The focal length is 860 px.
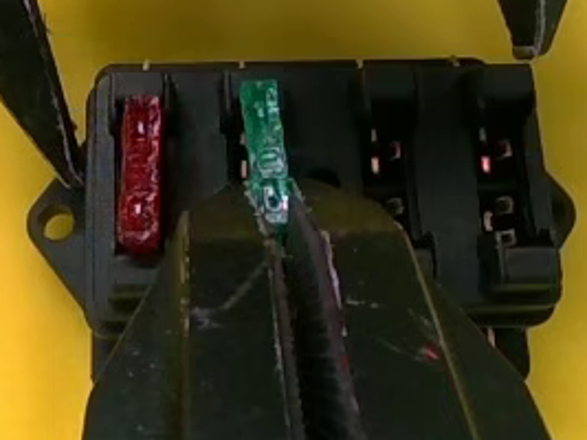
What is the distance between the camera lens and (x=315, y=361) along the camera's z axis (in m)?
0.071

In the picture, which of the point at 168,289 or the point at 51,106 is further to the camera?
the point at 51,106

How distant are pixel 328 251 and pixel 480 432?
0.020 m

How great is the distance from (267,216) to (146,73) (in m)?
0.042

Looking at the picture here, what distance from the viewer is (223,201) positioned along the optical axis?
91 mm

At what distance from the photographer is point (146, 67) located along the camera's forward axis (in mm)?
121

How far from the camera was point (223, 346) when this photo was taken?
0.067 meters

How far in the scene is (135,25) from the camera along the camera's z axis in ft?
0.507

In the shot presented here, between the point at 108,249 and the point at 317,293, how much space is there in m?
0.050

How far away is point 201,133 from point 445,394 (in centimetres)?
6.4

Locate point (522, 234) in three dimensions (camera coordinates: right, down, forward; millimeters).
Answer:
(32, 2, 125)

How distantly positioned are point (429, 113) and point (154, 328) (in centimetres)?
6.6

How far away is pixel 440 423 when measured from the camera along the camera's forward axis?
0.211 feet

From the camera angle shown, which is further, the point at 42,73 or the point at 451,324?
the point at 42,73

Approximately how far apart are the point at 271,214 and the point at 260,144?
1.9cm

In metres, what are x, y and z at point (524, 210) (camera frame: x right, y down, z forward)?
(0.032, -0.002, 0.126)

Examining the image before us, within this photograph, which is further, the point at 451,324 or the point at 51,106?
the point at 51,106

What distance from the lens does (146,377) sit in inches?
2.64

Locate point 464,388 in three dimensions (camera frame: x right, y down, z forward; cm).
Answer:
(1.3, 1.2, 6.7)

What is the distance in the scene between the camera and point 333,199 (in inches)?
3.55

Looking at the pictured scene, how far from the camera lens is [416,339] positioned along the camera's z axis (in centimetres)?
6.9
